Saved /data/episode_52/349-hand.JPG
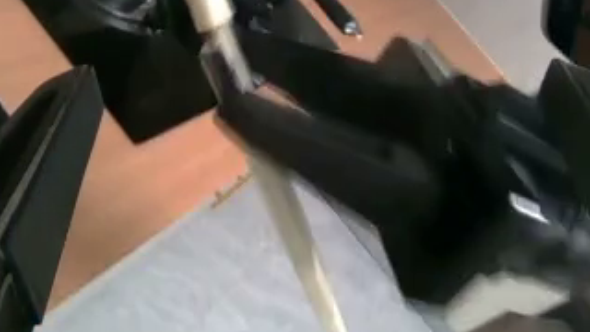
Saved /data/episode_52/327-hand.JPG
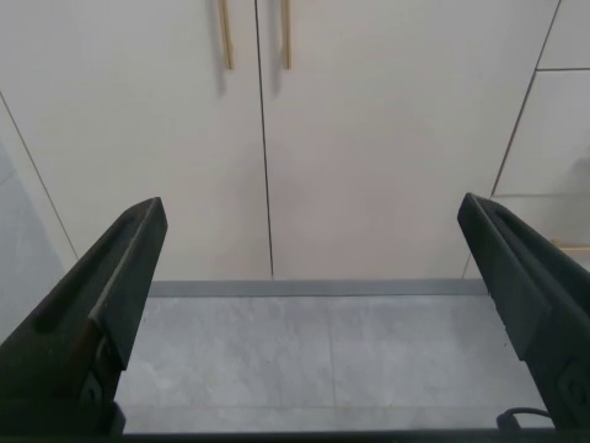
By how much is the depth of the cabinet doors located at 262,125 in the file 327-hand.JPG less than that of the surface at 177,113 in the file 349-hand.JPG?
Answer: 12.2 centimeters
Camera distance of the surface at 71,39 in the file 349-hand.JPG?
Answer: 65.7 centimeters
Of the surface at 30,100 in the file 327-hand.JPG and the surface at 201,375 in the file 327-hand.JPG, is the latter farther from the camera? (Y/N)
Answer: Y
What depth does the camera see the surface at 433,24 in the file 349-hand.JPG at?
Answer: 172.7 centimeters
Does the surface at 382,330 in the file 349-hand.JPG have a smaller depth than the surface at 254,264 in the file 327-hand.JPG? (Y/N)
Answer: N
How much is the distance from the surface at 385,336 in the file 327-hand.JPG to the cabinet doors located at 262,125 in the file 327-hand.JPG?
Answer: 53.9 centimeters
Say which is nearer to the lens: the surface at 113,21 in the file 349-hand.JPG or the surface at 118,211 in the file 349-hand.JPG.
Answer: The surface at 118,211 in the file 349-hand.JPG
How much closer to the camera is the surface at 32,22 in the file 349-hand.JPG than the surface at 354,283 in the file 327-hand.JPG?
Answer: 31.3 centimeters
